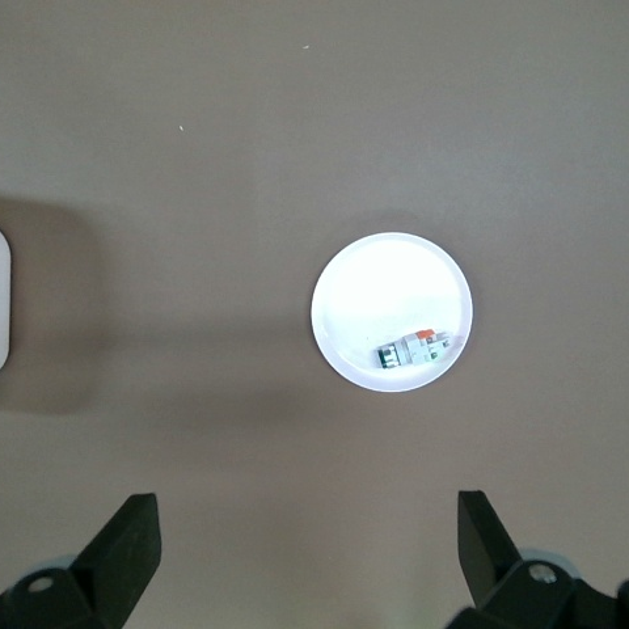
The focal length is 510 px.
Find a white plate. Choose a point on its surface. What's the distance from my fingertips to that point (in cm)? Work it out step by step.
Where the fingertips would meet: pixel (309, 501), depth ≈ 16.4 cm
White plate: pixel (389, 287), depth ≈ 58.8 cm
Ahead = object depth - fingertip depth = 58.8 - 16.4 = 42.4 cm
Right of the fingertips ≈ 6.5 cm
Down from the fingertips ≈ -9.3 cm
Distance = sqrt(ahead^2 + right^2 + down^2) = sqrt(42.4^2 + 6.5^2 + (-9.3)^2) = 43.9 cm
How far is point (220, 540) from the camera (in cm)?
64.0
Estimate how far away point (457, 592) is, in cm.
64.2
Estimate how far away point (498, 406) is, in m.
0.61
